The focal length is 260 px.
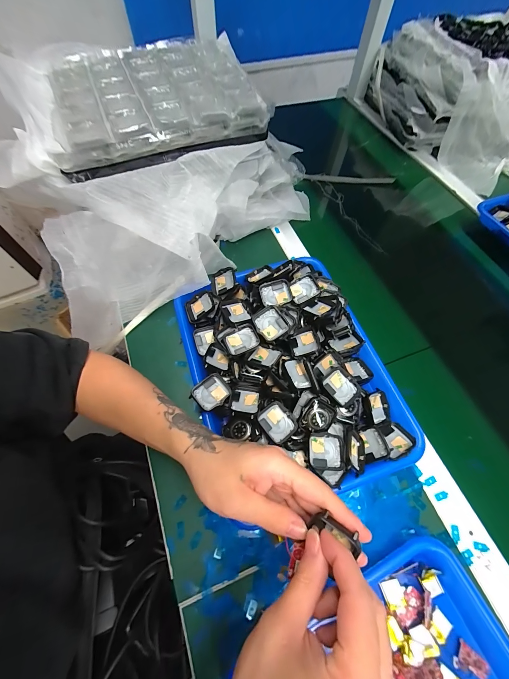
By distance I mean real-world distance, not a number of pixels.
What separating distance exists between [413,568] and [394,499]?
0.062 metres

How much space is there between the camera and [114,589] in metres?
0.308

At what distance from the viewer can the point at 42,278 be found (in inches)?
49.44

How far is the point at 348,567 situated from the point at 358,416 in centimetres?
17.6

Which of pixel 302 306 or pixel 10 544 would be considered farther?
pixel 302 306

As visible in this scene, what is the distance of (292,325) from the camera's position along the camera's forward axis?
34.0cm

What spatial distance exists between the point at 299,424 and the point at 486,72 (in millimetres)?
769

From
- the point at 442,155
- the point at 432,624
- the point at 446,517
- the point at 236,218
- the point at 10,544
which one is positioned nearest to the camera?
the point at 10,544

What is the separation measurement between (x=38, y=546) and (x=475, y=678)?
420 millimetres

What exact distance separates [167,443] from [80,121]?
430mm

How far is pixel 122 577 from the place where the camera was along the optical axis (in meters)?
0.316

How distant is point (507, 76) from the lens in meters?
0.516

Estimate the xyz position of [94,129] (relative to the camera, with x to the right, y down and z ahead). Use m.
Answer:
(-0.212, -0.278, 0.347)

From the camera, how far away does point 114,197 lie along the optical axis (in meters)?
0.341

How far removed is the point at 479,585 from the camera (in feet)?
0.909

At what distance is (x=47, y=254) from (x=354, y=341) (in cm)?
158.4

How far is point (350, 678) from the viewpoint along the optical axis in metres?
0.125

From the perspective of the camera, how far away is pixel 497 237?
0.521m

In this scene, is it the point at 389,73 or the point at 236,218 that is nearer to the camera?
the point at 236,218

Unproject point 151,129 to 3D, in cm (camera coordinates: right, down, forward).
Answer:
(-13.4, -27.4, 34.3)

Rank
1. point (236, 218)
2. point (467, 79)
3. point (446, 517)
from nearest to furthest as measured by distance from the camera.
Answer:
point (446, 517) → point (236, 218) → point (467, 79)

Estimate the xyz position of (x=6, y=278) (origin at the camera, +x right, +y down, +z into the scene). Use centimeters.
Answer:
(-105.3, -25.8, 111.3)
